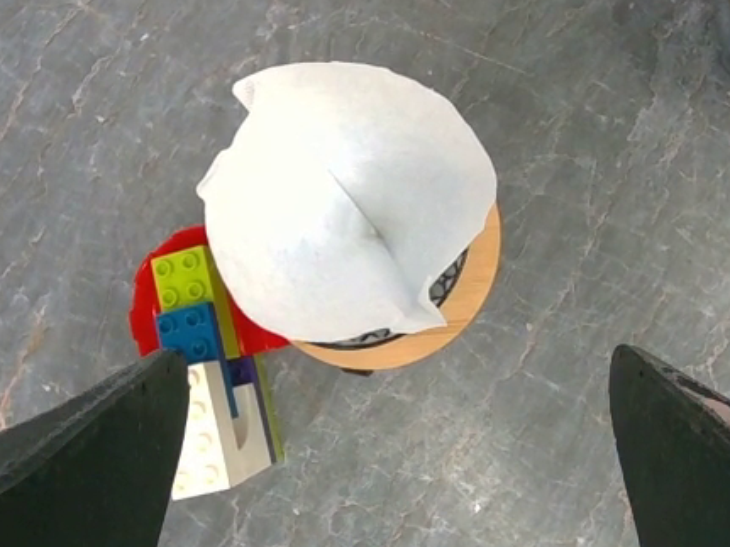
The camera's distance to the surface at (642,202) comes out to 0.396 m.
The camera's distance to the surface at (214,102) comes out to 0.461 m.
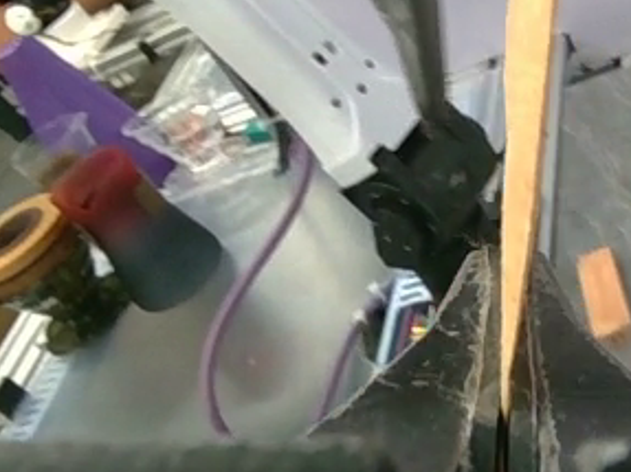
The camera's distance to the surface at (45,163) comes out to 0.929 m.
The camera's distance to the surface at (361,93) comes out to 0.552 m.
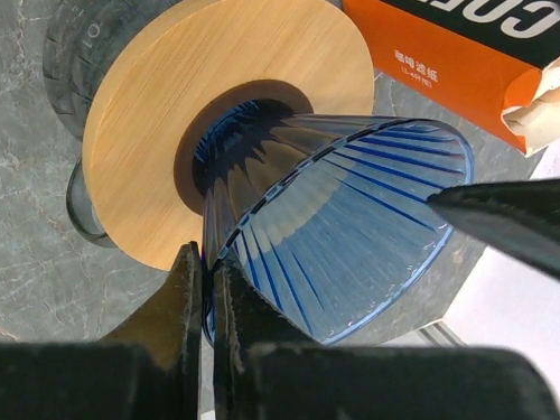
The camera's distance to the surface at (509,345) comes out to 0.689 m.
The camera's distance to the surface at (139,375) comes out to 0.035 m.
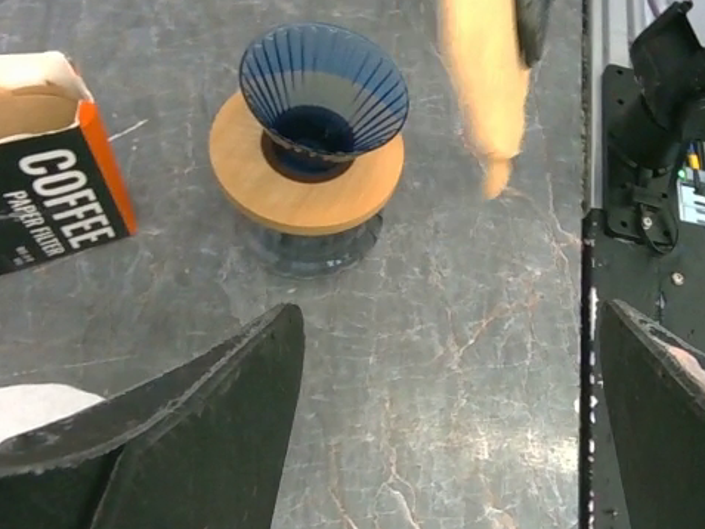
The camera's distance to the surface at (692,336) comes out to 0.487 m.
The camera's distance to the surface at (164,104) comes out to 0.545 m.
